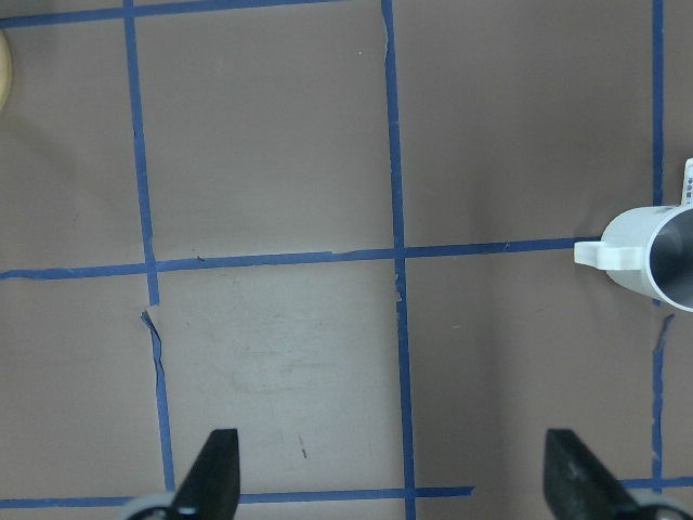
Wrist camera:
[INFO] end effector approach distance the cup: 22.5 centimeters
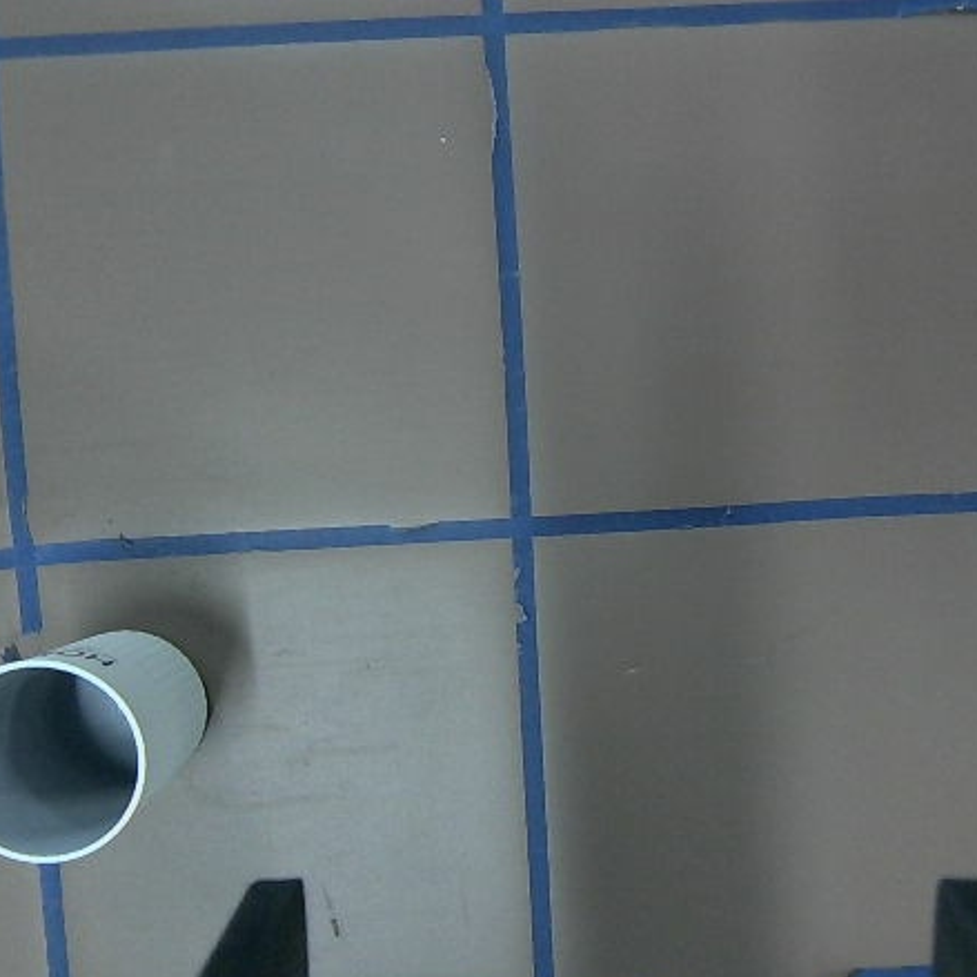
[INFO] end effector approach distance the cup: 31.4 centimeters
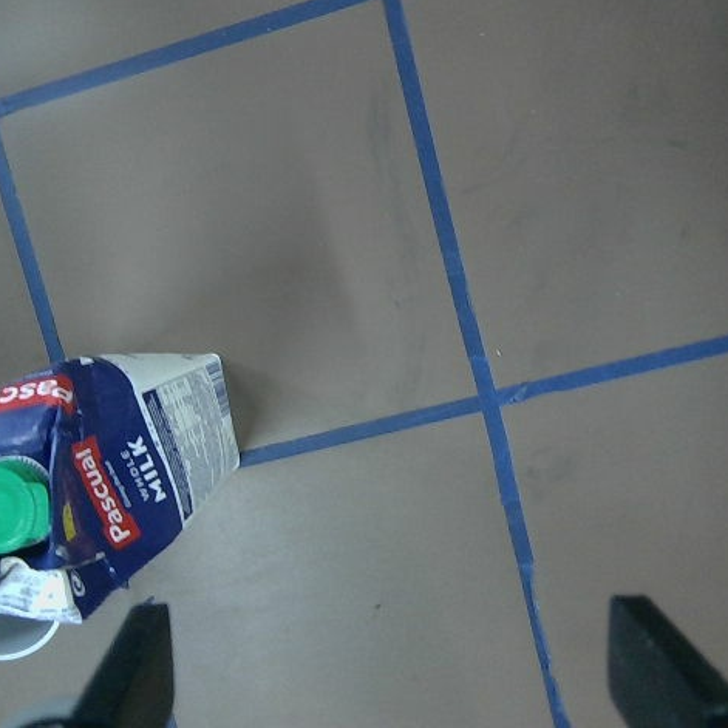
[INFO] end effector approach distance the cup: 19.8 centimeters
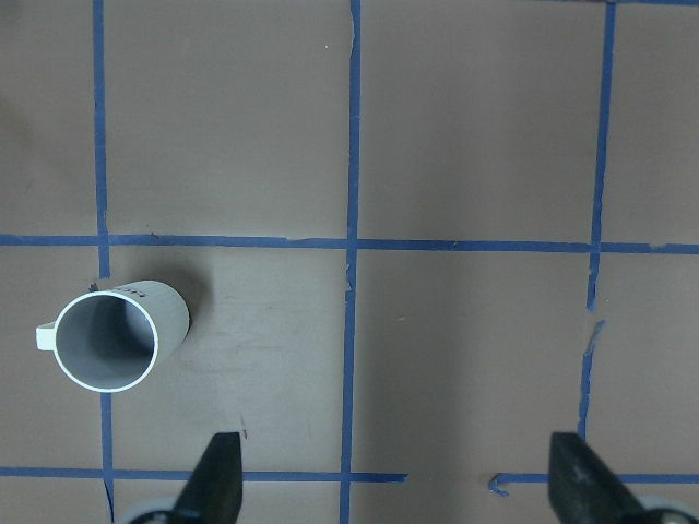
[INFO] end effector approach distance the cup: 31.4 centimeters
